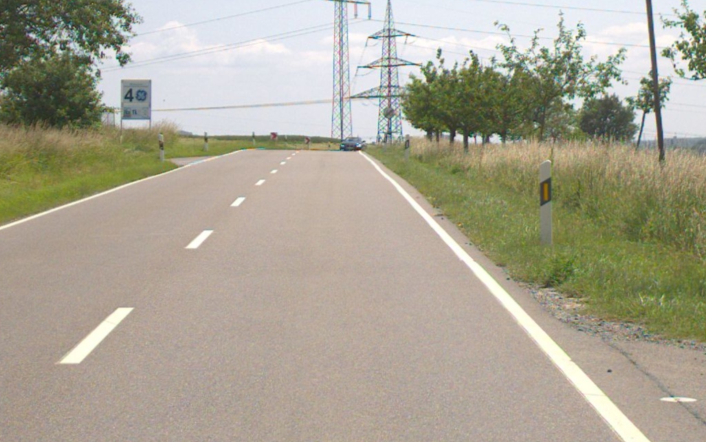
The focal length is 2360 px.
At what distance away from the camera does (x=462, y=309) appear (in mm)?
18320

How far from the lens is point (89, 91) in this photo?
71.9 metres

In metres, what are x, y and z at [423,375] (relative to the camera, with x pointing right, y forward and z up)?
(0.41, 13.93, -0.90)

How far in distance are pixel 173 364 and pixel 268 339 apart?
5.78 feet

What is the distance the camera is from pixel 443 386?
43.7ft

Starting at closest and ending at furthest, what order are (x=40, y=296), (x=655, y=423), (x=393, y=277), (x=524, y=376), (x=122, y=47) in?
(x=655, y=423) < (x=524, y=376) < (x=40, y=296) < (x=393, y=277) < (x=122, y=47)

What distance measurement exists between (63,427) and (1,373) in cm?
258

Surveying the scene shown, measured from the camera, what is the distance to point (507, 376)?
13993 millimetres

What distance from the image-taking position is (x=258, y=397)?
1277 cm

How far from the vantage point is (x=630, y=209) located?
1337 inches

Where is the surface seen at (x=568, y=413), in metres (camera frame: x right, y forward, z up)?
(1.11, 12.16, -0.98)

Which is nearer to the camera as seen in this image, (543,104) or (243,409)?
(243,409)

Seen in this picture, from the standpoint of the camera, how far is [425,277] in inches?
860

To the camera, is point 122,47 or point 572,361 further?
point 122,47

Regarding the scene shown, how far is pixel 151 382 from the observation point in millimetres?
13525

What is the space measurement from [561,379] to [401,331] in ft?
10.0

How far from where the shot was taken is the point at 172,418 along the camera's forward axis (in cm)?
1200

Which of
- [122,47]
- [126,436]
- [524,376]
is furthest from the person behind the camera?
[122,47]

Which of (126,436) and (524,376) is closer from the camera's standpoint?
(126,436)

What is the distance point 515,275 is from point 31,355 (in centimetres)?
792

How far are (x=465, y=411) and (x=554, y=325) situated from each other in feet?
16.3

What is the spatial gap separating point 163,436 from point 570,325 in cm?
633

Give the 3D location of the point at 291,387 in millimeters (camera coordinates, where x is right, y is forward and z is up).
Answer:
(-346, 13234, -923)
